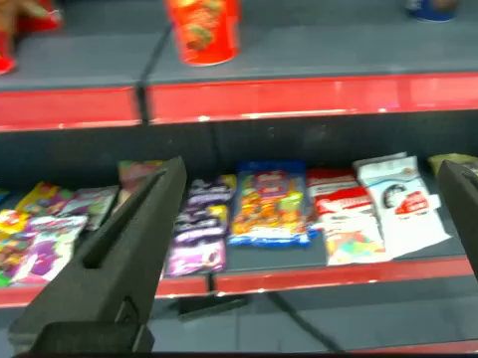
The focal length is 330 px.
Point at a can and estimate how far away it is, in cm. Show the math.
Pixel: (204, 18)
Endpoints: (175, 32), (237, 32)
Size in the image = 237 - 175 = 62 px
True size: about 6.6 cm
Distance = focal length * true size / size in the image = 330 * 6.6 / 62 = 35.1 cm
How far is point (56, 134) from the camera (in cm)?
72.8
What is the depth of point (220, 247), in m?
0.65
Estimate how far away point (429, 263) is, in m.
0.66
